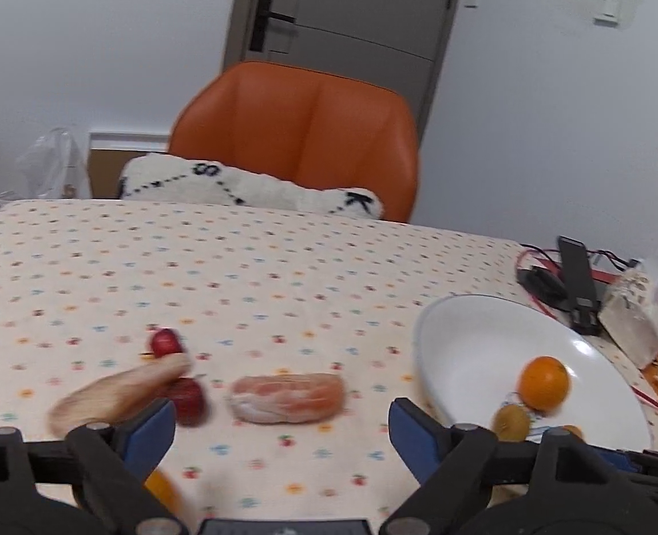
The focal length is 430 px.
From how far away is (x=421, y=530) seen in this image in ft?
0.192

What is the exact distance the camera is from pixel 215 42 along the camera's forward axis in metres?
1.396

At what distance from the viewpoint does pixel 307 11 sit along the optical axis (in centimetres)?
141.4

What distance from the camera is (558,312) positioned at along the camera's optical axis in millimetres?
448

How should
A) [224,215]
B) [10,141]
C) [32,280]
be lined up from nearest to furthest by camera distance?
1. [32,280]
2. [224,215]
3. [10,141]

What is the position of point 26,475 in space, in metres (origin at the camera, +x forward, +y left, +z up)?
(0.060, 0.058, -0.040)

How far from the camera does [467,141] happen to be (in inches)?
59.08

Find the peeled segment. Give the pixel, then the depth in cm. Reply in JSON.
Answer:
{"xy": [286, 398], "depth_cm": 22.1}

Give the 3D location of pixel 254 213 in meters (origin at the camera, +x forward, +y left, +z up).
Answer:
(0.481, 0.085, 0.062)

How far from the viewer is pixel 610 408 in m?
0.275

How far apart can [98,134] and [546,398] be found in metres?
1.670

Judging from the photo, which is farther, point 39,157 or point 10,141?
point 10,141

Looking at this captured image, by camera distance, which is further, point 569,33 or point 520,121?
point 520,121

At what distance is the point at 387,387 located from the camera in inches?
10.93

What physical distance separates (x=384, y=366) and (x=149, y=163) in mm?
611

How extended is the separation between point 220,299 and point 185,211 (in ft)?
0.551

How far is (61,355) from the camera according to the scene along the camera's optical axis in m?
0.224

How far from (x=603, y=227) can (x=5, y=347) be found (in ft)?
3.900
